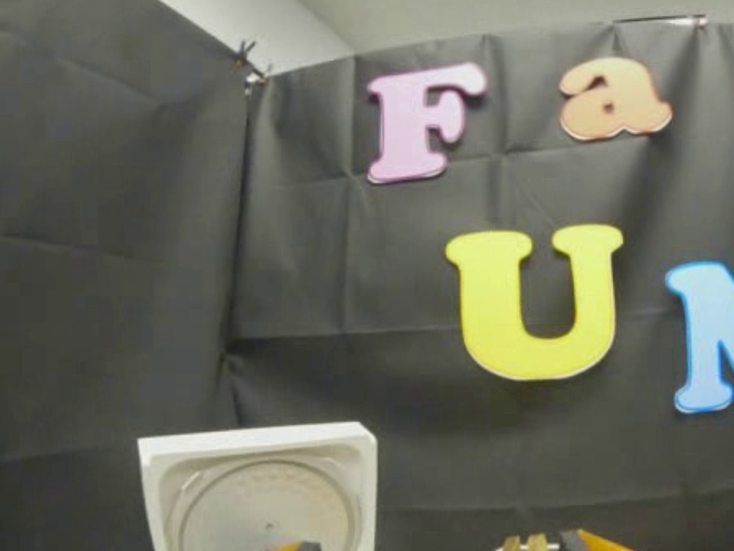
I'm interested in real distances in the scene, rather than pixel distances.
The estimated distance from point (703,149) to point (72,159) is 127.6 centimeters.
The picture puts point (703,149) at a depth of 89.3 centimeters.
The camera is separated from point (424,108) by 122.3 centimeters.
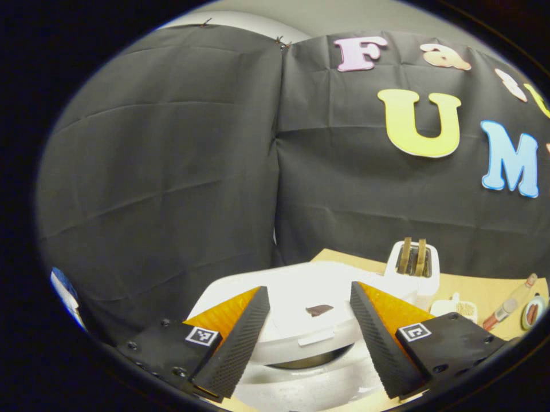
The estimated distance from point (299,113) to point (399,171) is 57.8 centimeters.
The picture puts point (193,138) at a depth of 66.0 centimeters.
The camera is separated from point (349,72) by 58.3 centimeters.
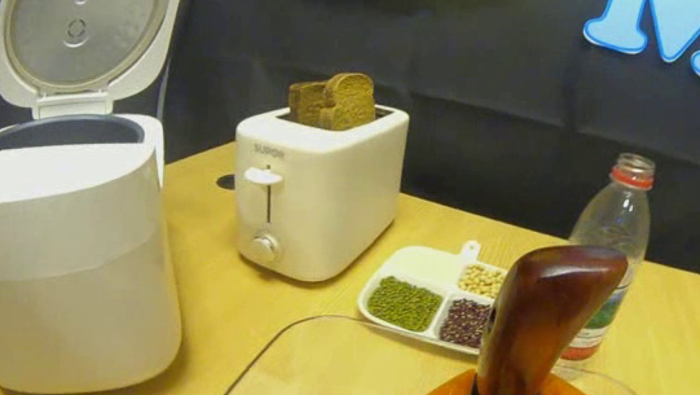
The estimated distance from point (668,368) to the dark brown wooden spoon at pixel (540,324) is 37.8 centimeters.
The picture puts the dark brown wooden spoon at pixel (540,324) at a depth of 8.3 centimeters.
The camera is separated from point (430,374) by 32.0 centimeters.
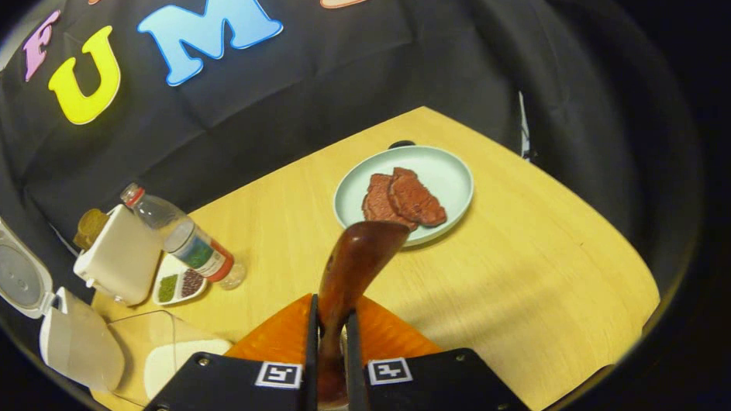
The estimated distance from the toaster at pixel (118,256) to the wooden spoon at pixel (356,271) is 54.3 centimeters.
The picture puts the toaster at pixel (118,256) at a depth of 31.1 centimeters.
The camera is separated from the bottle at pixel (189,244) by 25.9 centimeters.
